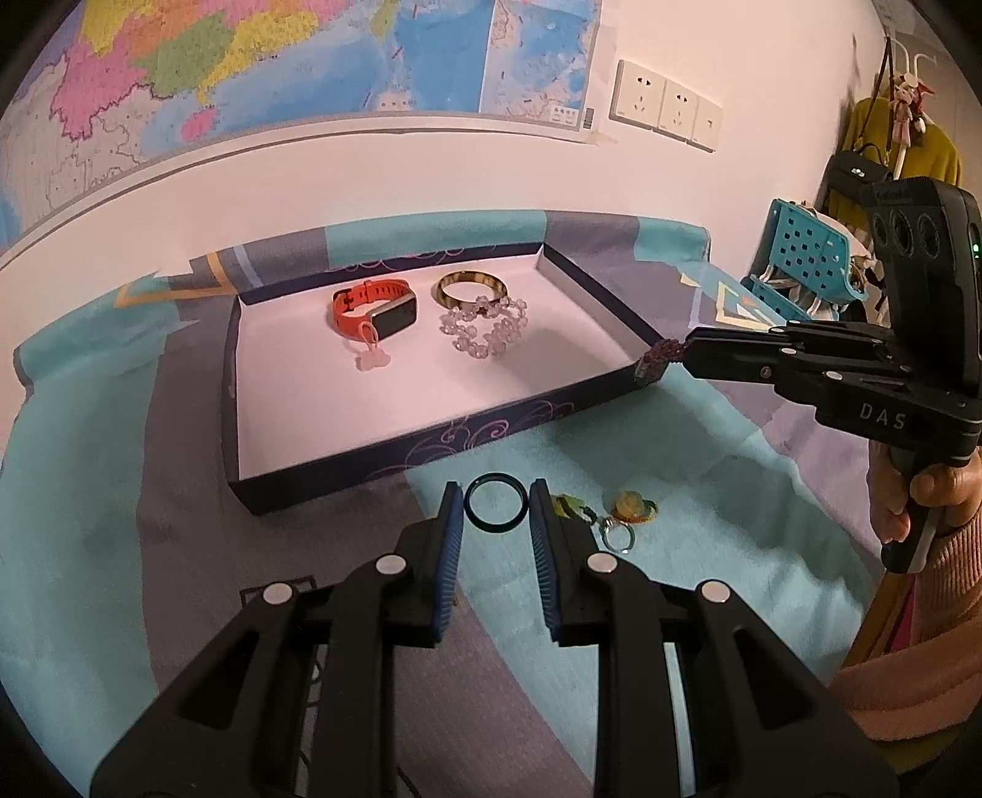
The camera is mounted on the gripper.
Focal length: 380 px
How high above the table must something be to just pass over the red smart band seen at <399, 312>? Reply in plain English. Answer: Its top is 0.024 m up.
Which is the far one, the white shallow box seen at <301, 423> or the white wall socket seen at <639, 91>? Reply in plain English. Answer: It would be the white wall socket.
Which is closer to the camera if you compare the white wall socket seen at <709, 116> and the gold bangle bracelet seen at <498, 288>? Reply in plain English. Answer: That would be the gold bangle bracelet.
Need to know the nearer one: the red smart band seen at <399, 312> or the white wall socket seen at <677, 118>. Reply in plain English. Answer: The red smart band, it seems.
